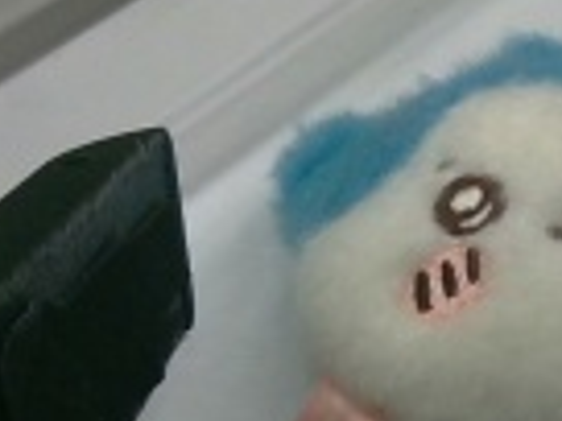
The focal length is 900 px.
pixel 287,357 vs pixel 506,130 depth delta = 0.024 m
the small plush hair clip at 543,274–pixel 365,328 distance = 0.020 m
the small plush hair clip at 543,274 depth from viewpoint = 0.094 m
